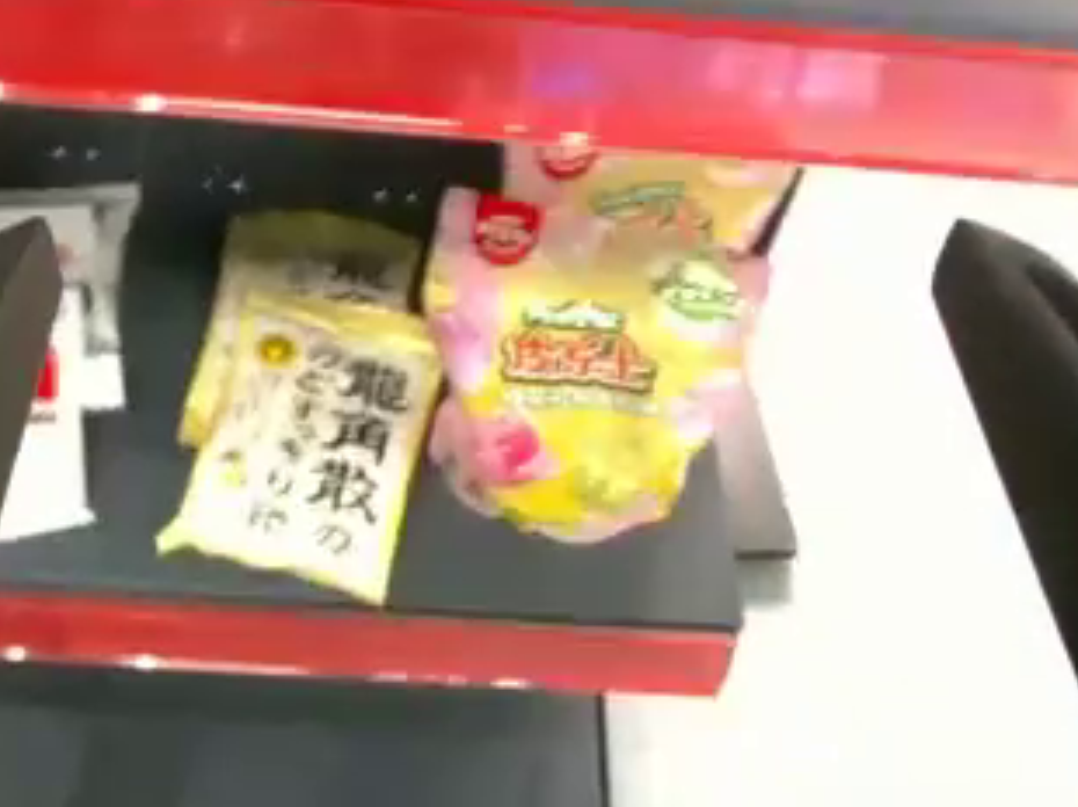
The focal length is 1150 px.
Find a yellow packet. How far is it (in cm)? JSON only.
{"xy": [589, 318], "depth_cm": 59.2}
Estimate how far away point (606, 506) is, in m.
0.666
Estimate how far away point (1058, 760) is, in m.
1.181
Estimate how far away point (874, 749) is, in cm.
116.8
